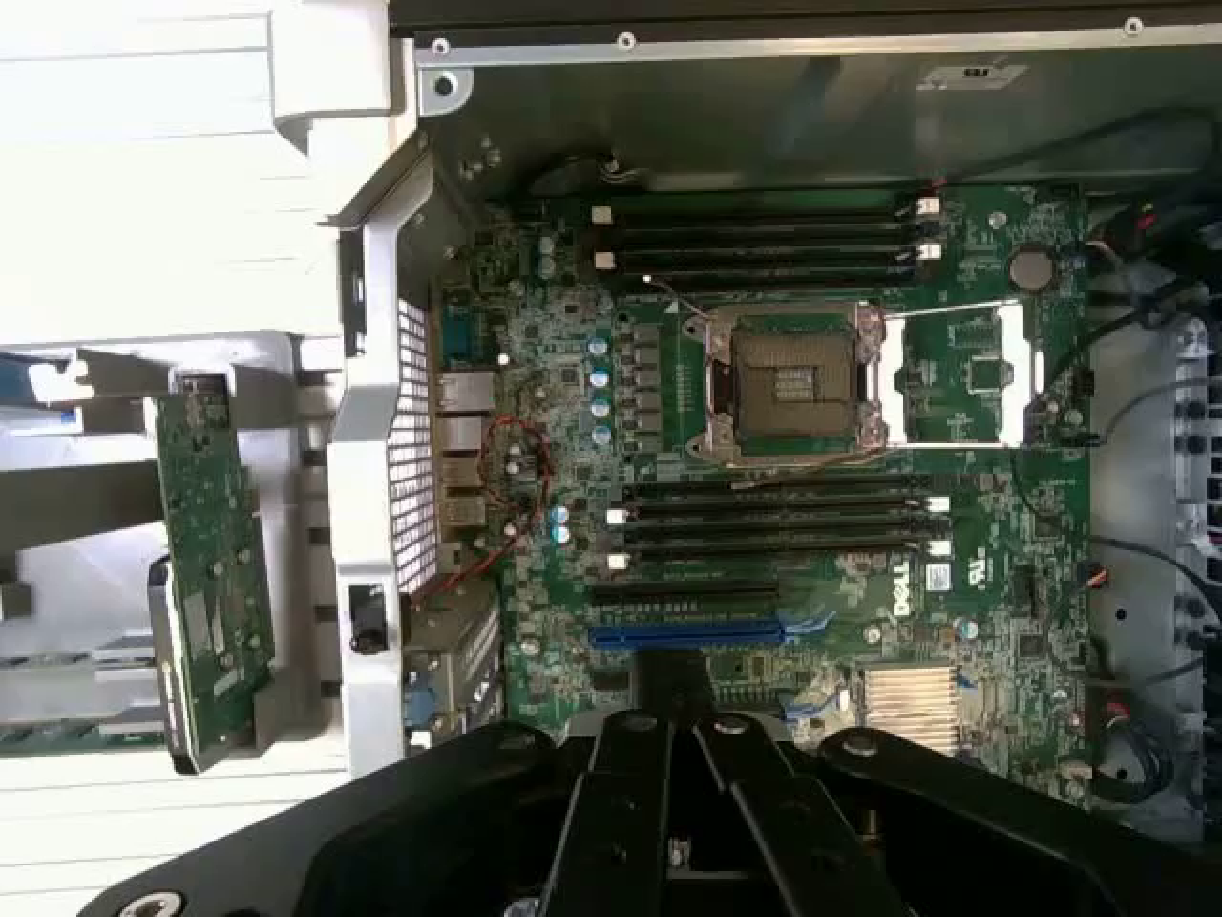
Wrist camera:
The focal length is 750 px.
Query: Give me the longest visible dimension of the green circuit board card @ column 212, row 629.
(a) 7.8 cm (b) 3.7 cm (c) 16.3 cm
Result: c
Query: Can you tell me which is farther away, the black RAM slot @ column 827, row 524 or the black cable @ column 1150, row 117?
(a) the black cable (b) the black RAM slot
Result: b
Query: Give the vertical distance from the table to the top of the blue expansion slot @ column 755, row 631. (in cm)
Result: 1.6 cm
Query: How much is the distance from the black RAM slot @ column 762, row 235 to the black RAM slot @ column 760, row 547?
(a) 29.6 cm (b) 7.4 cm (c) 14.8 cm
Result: c
